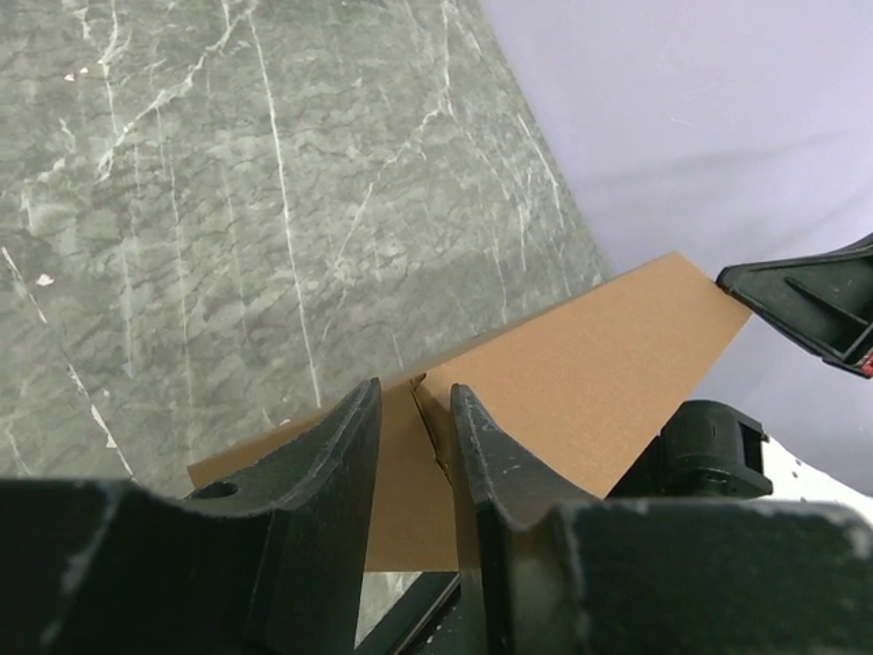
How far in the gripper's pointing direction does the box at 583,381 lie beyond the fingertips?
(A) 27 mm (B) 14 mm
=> (A)
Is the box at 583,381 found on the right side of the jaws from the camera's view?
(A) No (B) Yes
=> (B)
